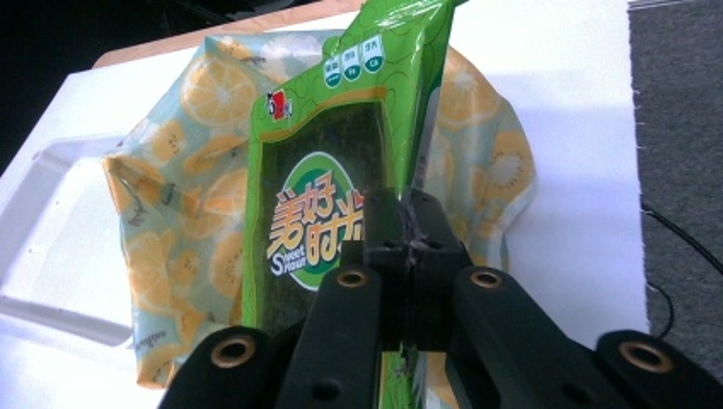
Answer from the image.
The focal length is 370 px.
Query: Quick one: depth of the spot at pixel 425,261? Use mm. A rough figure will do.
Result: Around 77 mm
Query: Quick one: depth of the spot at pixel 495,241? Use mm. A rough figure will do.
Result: Around 214 mm
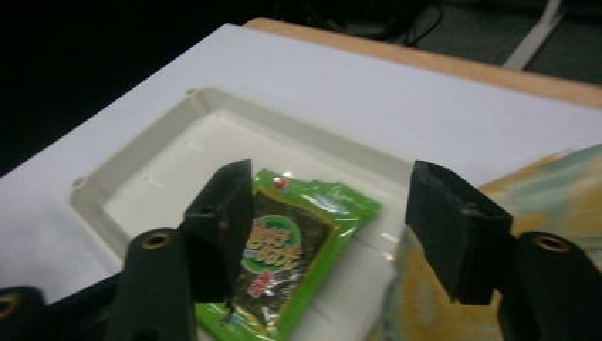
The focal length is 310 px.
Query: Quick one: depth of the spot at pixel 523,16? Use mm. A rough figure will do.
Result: Around 1490 mm
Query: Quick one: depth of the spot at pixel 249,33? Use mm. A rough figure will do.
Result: Around 538 mm
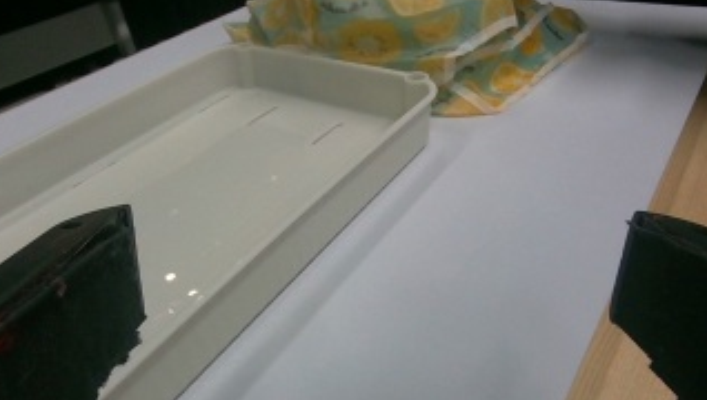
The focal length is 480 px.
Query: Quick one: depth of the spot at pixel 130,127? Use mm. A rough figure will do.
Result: Around 352 mm
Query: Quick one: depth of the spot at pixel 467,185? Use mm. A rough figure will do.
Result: Around 293 mm
